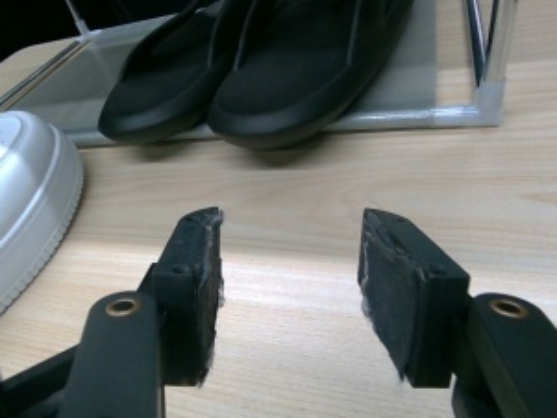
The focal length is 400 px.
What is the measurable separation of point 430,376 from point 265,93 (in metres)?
0.19

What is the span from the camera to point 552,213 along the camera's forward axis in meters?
0.18

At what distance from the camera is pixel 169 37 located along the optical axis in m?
0.35

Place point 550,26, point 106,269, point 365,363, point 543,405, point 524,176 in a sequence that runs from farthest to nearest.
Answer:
point 550,26
point 106,269
point 524,176
point 365,363
point 543,405

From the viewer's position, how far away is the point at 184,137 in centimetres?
28.5

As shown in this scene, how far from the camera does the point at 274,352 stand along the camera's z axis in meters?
0.16

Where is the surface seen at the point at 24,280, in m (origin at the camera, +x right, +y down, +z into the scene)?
(-0.146, 0.041, 0.221)

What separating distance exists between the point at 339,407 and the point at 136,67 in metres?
0.29

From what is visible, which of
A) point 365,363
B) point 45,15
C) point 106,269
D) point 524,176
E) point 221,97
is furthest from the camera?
point 45,15

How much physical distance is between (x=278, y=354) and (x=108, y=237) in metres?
0.13

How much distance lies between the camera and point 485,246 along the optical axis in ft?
0.57

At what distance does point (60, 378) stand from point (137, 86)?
10.51 inches

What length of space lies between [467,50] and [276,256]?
20.3cm

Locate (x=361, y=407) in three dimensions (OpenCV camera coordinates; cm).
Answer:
(2.9, 6.9, 14.1)

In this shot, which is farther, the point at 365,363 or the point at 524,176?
the point at 524,176

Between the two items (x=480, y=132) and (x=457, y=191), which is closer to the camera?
(x=457, y=191)

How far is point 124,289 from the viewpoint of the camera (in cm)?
20.5

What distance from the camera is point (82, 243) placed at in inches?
9.44

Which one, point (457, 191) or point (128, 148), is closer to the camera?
point (457, 191)

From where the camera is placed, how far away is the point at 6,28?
4.824 feet

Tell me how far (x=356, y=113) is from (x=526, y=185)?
9.9 cm

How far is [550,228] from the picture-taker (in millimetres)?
173

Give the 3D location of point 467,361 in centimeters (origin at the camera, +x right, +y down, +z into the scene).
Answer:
(3.2, 2.6, 6.9)
